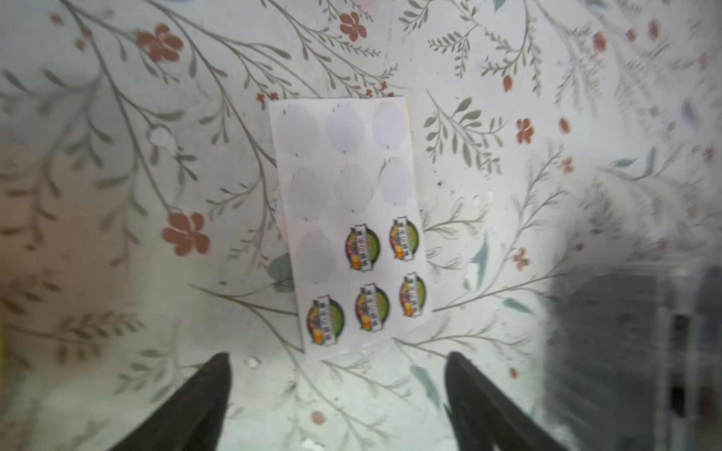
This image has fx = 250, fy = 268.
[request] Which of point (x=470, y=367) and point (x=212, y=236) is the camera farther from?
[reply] point (x=212, y=236)
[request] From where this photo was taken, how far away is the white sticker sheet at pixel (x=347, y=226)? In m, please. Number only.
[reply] 0.13
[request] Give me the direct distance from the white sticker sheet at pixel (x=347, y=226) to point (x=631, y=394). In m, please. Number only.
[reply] 0.17
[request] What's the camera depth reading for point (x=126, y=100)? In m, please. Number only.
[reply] 0.10
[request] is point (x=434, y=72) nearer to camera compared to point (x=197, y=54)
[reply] no
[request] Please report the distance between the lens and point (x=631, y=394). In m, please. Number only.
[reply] 0.13
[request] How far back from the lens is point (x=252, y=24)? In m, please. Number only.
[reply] 0.12
